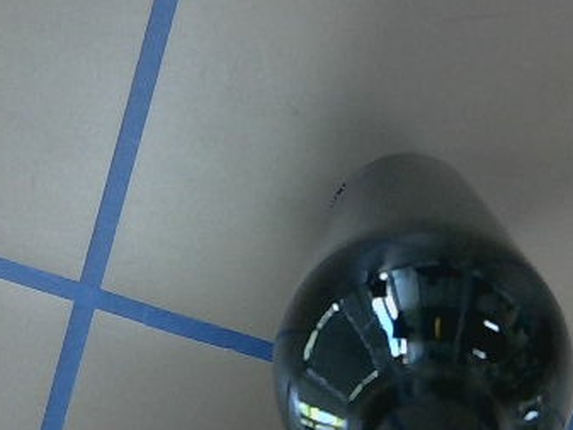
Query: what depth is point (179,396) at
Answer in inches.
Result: 15.3 inches
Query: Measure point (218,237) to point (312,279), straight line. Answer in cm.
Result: 17.7 centimeters
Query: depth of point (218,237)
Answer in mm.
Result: 368 millimeters
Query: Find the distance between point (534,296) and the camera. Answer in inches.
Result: 7.1 inches
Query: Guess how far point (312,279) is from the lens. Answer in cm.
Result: 19.6 centimeters
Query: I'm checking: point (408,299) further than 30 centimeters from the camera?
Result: No
